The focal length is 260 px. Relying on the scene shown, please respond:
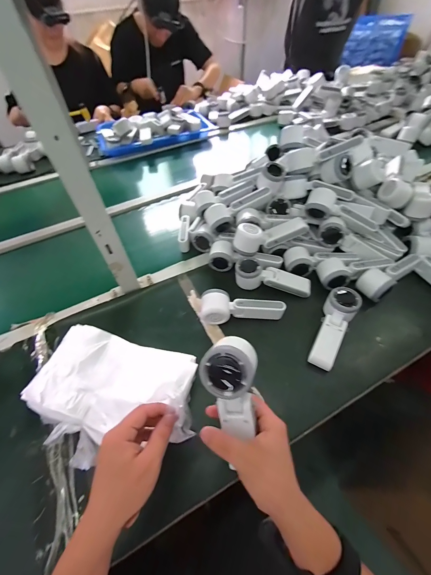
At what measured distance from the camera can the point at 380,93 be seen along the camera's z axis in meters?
1.206

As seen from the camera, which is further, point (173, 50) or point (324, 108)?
point (173, 50)

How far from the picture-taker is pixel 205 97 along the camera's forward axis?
1337mm

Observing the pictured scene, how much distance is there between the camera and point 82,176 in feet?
1.287

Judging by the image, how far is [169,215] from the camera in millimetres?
803

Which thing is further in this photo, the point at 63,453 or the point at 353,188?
the point at 353,188

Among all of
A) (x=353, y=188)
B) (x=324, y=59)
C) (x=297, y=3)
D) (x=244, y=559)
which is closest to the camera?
(x=244, y=559)

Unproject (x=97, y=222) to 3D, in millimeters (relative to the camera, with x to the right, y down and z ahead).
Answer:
(-204, -112, 444)

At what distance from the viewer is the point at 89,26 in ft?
6.009

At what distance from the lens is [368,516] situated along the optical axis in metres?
0.737

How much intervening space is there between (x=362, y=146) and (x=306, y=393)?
0.607 metres

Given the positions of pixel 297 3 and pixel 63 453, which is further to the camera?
pixel 297 3

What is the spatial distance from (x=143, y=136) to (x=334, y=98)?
0.833 meters

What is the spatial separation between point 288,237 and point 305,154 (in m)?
0.213

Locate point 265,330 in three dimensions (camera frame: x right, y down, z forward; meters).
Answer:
(0.105, 0.092, 0.542)

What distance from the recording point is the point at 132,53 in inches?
53.93

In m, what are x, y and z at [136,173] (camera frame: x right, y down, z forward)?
(-0.332, -0.477, 1.070)

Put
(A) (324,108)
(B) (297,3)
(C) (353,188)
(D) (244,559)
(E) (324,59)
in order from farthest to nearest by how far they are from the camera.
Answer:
(E) (324,59)
(B) (297,3)
(A) (324,108)
(C) (353,188)
(D) (244,559)

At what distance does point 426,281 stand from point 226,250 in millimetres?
453

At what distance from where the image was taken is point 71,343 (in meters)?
0.445

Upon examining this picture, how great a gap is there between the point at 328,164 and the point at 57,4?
1296mm

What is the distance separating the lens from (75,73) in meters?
1.236

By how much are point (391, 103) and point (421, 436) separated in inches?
50.94
